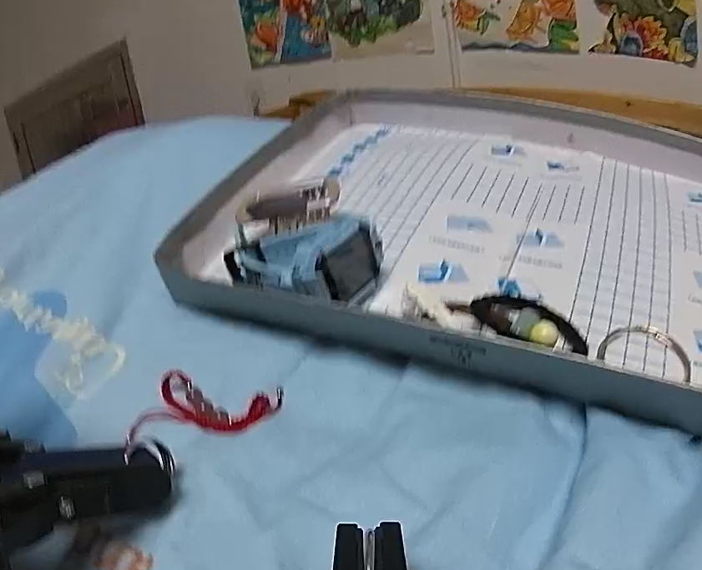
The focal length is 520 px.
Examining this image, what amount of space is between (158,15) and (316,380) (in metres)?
1.54

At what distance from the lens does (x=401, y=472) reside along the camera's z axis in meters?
0.17

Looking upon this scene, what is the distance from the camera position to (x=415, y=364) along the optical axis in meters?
0.23

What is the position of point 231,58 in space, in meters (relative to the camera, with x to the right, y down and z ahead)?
(-0.326, -0.652, 1.324)

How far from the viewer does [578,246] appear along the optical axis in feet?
0.89

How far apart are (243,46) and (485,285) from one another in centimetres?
128.3

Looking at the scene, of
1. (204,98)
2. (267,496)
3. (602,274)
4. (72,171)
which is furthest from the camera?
(204,98)

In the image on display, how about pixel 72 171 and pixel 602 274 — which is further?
pixel 72 171

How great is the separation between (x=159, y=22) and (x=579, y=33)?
1.16m

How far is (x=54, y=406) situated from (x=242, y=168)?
0.20 metres

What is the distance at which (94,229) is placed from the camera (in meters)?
0.35

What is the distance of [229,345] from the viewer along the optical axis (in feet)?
0.85

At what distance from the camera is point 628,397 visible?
0.17m

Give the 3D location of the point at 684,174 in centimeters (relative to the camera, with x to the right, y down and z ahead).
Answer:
(24.6, -9.9, 32.4)

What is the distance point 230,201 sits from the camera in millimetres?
342

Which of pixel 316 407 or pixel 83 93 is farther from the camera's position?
pixel 83 93

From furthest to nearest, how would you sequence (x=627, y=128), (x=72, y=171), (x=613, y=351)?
(x=72, y=171) → (x=627, y=128) → (x=613, y=351)

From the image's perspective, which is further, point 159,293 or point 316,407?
point 159,293

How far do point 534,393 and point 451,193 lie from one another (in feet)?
0.54

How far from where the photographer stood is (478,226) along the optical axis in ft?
0.97

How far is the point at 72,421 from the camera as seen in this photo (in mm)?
227

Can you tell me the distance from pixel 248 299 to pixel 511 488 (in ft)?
0.51

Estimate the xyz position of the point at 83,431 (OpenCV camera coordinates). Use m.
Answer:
(-0.131, 0.065, 0.219)
